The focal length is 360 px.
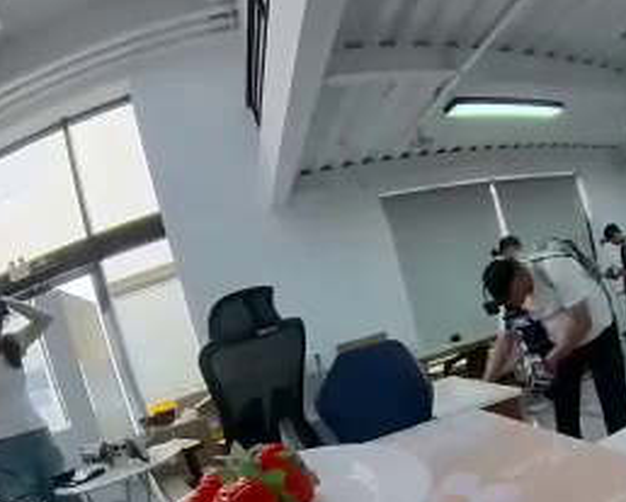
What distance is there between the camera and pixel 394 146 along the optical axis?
437.2cm

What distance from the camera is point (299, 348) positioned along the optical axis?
58.10 inches

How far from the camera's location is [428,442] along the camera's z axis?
663 millimetres

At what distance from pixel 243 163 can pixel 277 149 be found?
1342mm

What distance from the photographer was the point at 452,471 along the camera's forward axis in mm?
511

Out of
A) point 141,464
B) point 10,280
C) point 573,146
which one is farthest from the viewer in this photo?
point 573,146

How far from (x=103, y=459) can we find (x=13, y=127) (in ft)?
16.007

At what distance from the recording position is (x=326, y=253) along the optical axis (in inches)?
168.55

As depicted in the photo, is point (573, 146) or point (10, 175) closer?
point (10, 175)

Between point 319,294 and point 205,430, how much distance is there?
6.392 ft

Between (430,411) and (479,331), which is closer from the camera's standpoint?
(430,411)

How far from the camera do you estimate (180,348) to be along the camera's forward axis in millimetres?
3997

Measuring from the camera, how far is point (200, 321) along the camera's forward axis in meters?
3.833

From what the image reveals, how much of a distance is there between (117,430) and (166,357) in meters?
1.180

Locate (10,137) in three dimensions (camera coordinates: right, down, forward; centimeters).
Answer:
(-379.6, -183.2, 417.2)

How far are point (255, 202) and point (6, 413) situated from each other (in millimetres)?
3465

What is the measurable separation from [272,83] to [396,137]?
184.4 centimetres

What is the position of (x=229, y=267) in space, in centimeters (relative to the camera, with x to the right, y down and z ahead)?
(-90.6, 16.0, 403.3)

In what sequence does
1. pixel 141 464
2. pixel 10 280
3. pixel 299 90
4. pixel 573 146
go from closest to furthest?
pixel 141 464
pixel 299 90
pixel 10 280
pixel 573 146

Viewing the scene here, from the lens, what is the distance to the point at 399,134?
160.89 inches

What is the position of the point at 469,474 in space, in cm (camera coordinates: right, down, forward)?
(26.3, 33.0, 48.9)

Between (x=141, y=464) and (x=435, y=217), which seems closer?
(x=141, y=464)

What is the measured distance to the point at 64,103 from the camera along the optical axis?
13.814ft
